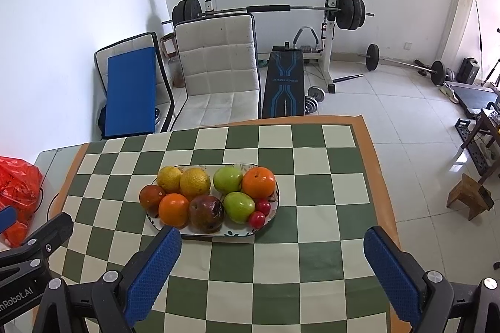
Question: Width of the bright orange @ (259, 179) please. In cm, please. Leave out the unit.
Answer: 6.1

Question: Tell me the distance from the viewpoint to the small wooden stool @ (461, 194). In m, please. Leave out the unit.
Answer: 1.022

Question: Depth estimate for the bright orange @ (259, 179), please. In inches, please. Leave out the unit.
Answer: 16.0

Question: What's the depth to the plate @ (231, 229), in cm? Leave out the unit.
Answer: 39.8

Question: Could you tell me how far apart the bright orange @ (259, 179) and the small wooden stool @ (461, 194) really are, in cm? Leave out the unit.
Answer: 134.0

